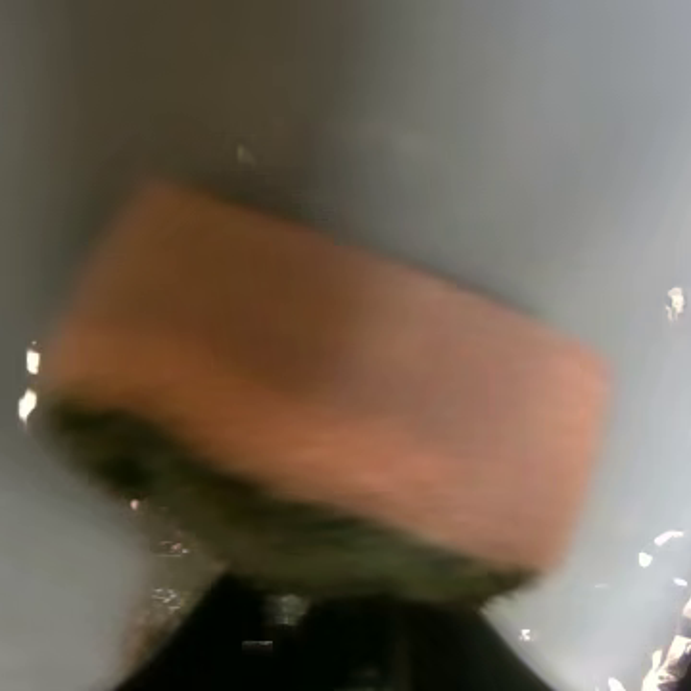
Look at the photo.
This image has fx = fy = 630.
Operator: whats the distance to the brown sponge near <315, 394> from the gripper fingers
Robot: Roughly 0.037 metres.
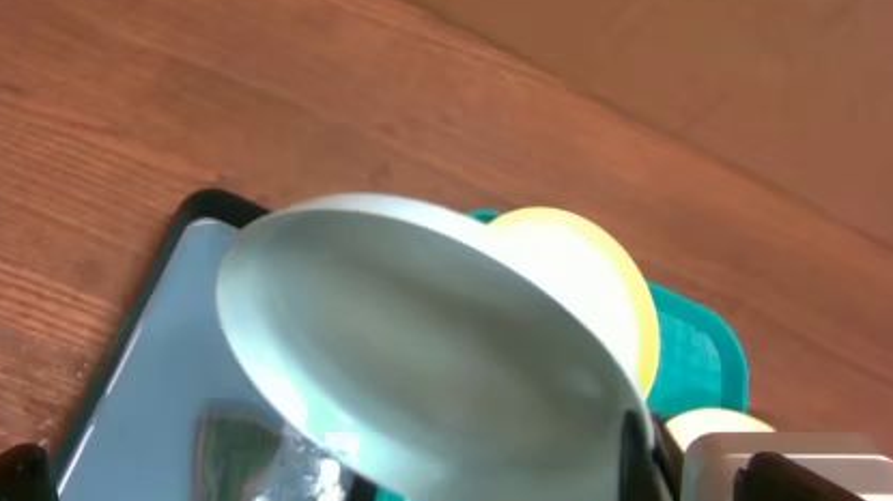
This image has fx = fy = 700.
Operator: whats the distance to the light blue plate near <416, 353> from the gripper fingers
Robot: Roughly 0.210 metres.
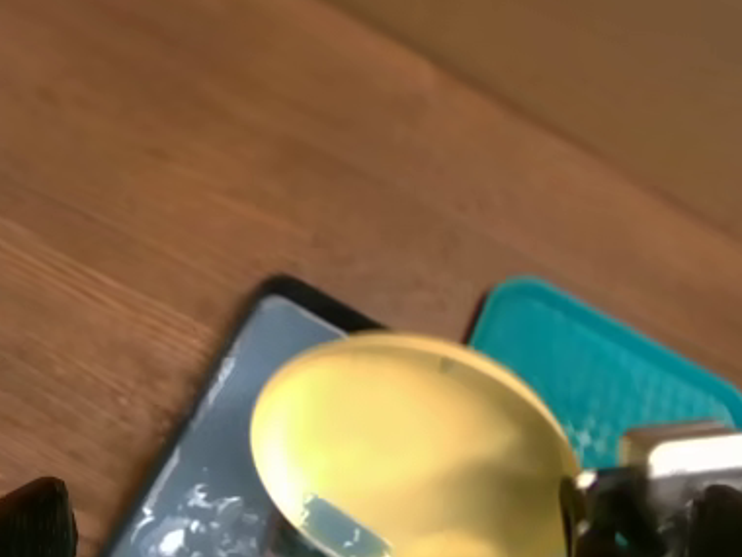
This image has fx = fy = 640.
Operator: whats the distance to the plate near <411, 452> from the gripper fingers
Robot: Roughly 0.272 metres.
